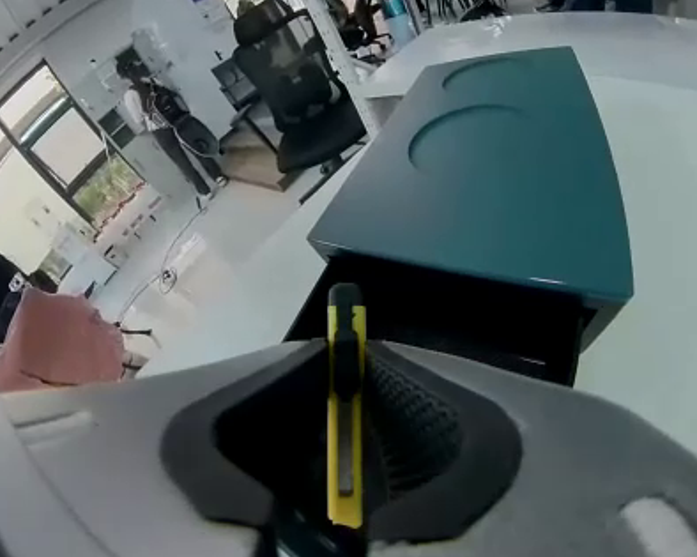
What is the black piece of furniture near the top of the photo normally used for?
An office chair is normally used for sitting at a desk.
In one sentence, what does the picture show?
It shows a close view of a gripper holding a slim yellow and black tool near a teal box on a white table in a bright indoor workspace.
Is it more than 24 cm from the camera to the slim yellow utility knife near <342, 388>?
No.
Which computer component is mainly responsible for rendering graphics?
The graphics processing unit (GPU)
What's the distance from my viewpoint to the surface at <506, 98>?
~14.2 cm.
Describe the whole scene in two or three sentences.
A gripper holds a narrow yellow and black tool in front of a dark teal box with an open front, which rests on a white table. Behind it is a tilted view of a bright room with a black office chair, a person standing near the wall and large windows. Something pink is visible at the left, and a cable lies on the pale floor.
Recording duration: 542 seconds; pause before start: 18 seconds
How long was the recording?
The recording lasted 542 seconds.
How far is the slim yellow utility knife near <342, 388> to the point near <505, 167>?
~13.2 cm.
Is the separation between the point near <505, 167> and the camera under 9 cm?
No.
